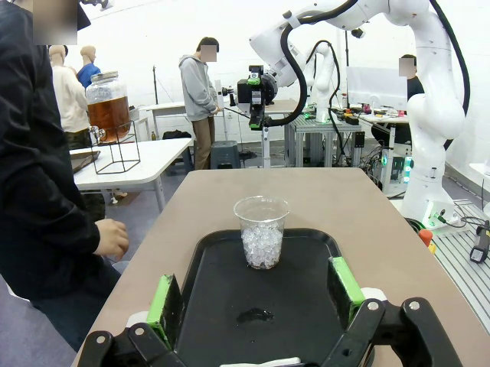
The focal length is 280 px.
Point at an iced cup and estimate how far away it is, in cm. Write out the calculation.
Position in the image: (254, 209)
Edge pixels: (258, 196), (275, 265)
Size in the image = √((275 - 258)² + (265 - 196)²) = 71 px
Actual size ≈ 12.2 cm
Distance = focal length · actual size / size in the image = 280 · 12.2 / 71 = 48.1 cm
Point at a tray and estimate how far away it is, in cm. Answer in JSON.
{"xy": [247, 315], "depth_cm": 37.3}
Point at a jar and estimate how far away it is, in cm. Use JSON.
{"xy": [106, 92], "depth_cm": 83.2}
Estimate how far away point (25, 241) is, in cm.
37.8
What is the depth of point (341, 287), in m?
0.117
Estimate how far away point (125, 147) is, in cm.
126.3
